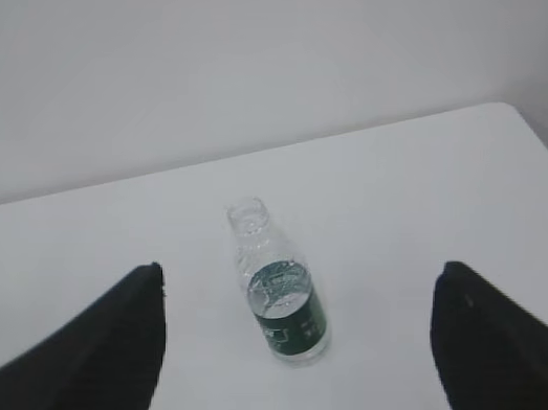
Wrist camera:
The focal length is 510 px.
How much farther from the viewer is the spot at pixel [174, 118] than the spot at pixel [305, 384]?
Approximately 241 millimetres.
